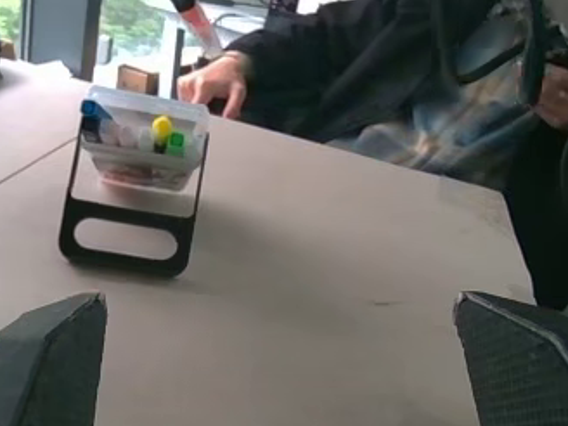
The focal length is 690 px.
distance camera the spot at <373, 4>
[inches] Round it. about 38 in
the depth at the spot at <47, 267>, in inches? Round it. about 14 in
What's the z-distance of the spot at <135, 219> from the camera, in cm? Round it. about 37 cm
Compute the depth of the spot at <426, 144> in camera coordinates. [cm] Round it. about 89 cm
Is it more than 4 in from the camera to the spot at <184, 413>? yes
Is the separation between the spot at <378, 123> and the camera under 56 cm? no
